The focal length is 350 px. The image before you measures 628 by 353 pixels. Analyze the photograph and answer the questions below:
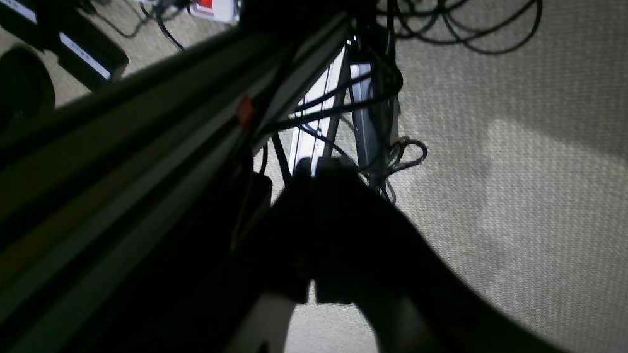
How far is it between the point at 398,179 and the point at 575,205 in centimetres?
31.7

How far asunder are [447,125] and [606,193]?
0.30m

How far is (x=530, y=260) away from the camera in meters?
0.68

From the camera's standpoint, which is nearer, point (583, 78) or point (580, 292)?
point (583, 78)

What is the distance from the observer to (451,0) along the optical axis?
1.554 feet

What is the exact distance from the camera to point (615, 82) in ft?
1.55

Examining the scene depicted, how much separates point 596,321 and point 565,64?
2.071 ft

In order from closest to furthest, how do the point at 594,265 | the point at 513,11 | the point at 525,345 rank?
the point at 525,345 < the point at 513,11 < the point at 594,265

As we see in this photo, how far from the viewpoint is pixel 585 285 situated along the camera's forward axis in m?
0.69

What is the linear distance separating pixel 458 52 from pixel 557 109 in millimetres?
177

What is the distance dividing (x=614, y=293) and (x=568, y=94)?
1.597 feet

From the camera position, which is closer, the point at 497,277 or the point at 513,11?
the point at 513,11

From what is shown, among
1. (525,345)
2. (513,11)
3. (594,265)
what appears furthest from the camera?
(594,265)

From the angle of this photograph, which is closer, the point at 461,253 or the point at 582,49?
the point at 582,49

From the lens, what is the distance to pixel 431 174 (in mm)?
628

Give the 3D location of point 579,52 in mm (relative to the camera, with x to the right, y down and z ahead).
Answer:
(369, -173, 464)

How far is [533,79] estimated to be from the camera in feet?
1.64

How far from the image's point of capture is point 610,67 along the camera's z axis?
463 mm

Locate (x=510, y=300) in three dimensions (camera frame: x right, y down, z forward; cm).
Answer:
(45.8, 29.0, 76.7)

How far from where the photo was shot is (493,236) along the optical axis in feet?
2.21

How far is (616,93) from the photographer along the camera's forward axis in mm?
478

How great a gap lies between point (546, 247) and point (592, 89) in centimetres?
32.6

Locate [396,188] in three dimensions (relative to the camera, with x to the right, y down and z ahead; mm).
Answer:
(161, 23, 663)
